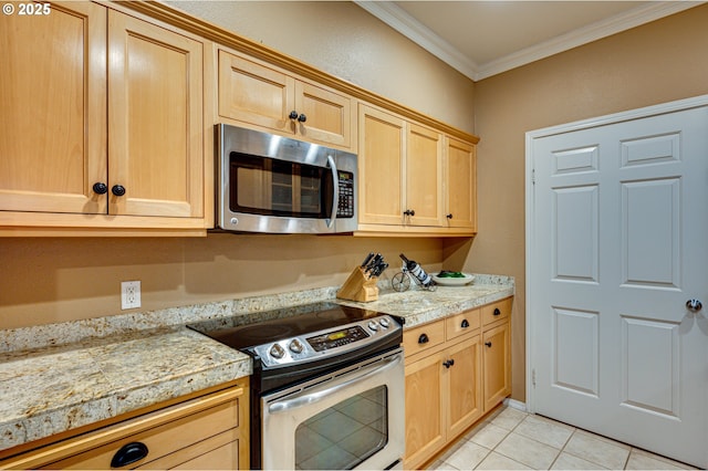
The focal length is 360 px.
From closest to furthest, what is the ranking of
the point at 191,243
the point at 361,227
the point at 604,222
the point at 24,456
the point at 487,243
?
the point at 24,456 → the point at 191,243 → the point at 361,227 → the point at 604,222 → the point at 487,243

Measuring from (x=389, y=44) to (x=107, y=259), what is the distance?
6.99ft

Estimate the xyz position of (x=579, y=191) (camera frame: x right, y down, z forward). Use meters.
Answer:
(1.58, -0.31, 2.54)

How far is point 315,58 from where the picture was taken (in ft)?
6.72

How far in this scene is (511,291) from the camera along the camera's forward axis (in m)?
2.85

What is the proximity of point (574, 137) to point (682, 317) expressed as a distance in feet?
4.32

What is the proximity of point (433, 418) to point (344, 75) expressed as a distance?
207 cm

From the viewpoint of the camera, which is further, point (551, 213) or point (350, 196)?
point (551, 213)

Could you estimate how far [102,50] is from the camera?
3.94 feet

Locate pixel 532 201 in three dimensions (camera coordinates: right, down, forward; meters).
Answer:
(1.36, -0.26, 2.77)

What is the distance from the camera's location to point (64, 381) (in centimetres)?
99

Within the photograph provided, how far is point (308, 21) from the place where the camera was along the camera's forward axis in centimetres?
202

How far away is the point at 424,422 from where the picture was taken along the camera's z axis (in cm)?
198

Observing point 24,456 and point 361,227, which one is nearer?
point 24,456

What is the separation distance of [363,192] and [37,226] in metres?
1.44

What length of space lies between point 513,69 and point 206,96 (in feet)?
8.25

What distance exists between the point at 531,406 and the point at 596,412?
0.43 m

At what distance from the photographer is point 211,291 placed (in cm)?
175

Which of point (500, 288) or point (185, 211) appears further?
point (500, 288)

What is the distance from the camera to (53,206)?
1105 mm

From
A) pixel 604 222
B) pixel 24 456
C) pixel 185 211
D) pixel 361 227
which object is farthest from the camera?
pixel 604 222

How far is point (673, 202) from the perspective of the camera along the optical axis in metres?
2.19

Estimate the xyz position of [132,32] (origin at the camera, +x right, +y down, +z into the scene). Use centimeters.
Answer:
(-78, -71, 127)
